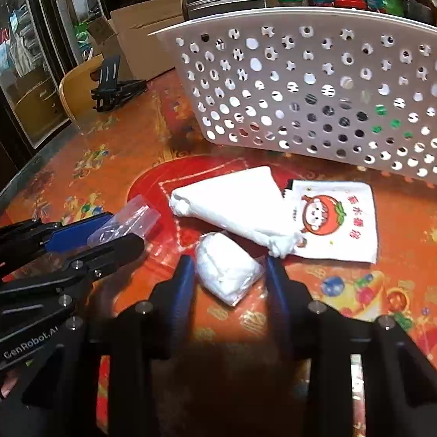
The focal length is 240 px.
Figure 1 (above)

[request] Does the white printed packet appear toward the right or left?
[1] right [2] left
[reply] 1
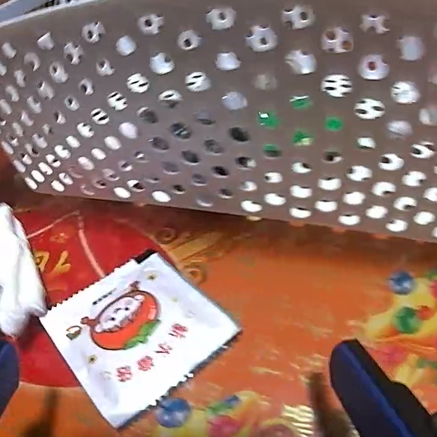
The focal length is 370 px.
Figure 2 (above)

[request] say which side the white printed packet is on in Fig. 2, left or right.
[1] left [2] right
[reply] 1
